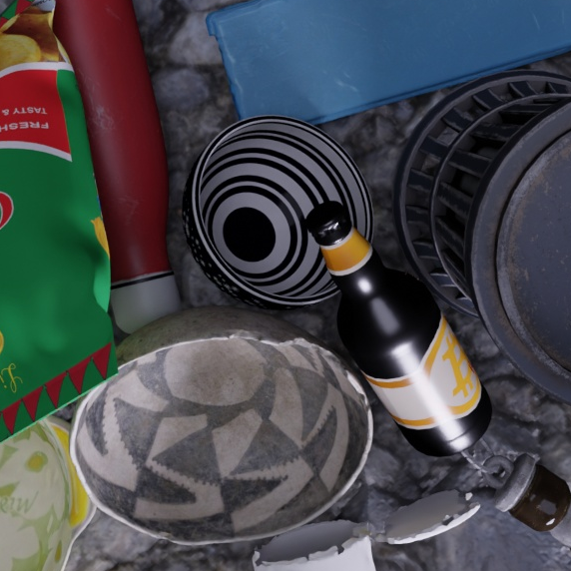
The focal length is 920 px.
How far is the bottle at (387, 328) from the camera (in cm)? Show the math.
Edge pixels: (319, 204), (463, 451)
Real size ≈ 16.8 cm
Apparent size = sqrt((463 - 319)^2 + (451 - 204)^2) = 286 px
Distance = focal length * real size / apparent size = 920 * 16.8 / 286 = 54.0 cm
